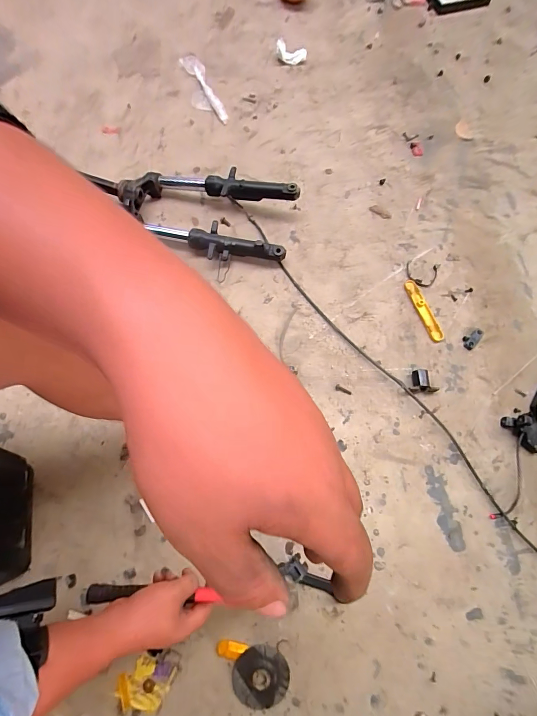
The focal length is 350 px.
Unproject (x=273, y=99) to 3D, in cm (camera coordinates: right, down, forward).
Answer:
(1.4, -70.5, 95.5)

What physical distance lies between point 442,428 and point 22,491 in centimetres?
76.9

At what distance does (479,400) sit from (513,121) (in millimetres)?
853

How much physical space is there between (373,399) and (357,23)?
4.033 ft

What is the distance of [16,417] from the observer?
705mm

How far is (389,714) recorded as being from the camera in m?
0.533

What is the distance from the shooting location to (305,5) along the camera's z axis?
1109 millimetres

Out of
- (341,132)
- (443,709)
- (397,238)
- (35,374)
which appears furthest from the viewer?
(341,132)

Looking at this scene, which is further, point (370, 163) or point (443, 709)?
point (370, 163)

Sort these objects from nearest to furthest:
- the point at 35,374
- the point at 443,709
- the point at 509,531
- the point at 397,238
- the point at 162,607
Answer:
the point at 35,374
the point at 162,607
the point at 443,709
the point at 509,531
the point at 397,238

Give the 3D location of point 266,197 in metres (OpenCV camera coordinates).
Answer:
(-0.005, -0.372, 0.809)

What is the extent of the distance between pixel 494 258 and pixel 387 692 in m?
0.886

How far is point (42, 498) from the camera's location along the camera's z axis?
0.646m

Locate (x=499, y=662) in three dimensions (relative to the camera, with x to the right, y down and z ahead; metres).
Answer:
(0.378, 0.498, 0.555)

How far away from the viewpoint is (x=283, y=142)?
92.7 centimetres

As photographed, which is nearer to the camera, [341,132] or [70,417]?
[70,417]

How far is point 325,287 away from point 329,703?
74.7 cm

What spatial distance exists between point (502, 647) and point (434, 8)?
1701mm

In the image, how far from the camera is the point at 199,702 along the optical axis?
540mm

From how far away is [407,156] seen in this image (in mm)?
918

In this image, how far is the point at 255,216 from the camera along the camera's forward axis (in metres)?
0.832

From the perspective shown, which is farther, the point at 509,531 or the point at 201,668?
the point at 509,531

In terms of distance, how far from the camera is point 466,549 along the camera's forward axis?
60.7 cm
